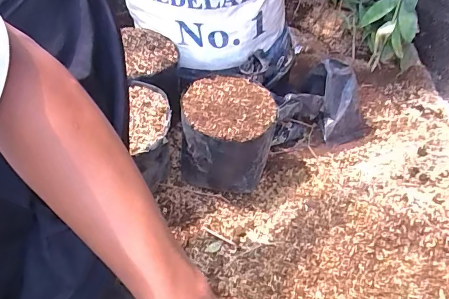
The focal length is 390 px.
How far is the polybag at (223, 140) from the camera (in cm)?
72.3
